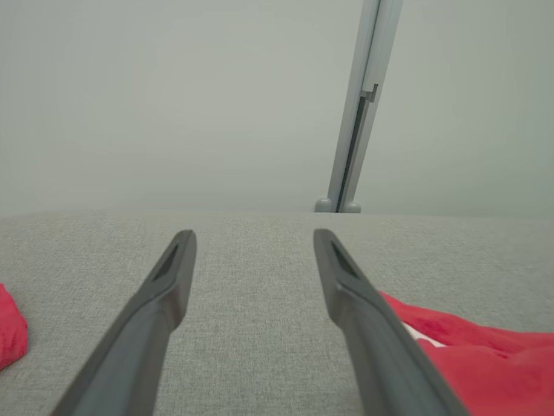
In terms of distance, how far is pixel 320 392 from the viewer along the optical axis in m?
0.18

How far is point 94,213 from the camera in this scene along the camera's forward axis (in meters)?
0.38

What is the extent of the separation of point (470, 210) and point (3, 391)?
888mm

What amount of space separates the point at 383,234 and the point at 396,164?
38.6 cm

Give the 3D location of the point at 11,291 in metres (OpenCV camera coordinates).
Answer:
(-0.225, 0.071, 0.235)

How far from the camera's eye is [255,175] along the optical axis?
0.70 meters

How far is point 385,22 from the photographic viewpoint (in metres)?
0.56

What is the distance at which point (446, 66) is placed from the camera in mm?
601

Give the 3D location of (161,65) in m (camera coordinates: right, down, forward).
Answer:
(-0.224, -0.278, 0.574)

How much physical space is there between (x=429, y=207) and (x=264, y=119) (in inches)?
18.15

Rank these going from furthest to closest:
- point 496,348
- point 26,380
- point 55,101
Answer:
point 55,101 → point 496,348 → point 26,380

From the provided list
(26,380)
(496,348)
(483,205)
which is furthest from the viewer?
(483,205)

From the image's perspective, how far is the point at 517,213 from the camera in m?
0.78

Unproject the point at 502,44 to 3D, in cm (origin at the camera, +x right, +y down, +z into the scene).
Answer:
(43.7, -31.7, 58.6)

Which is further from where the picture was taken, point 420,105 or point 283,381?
point 420,105

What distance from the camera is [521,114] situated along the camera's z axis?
2.147ft

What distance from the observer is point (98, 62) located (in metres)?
0.56

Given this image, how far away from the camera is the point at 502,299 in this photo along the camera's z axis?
0.877 ft

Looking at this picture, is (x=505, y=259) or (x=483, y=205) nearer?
(x=505, y=259)

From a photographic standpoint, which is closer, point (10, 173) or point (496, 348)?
point (496, 348)

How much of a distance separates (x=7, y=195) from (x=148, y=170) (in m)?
0.36

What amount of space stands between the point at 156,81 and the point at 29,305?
0.49m

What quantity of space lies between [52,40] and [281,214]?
556mm
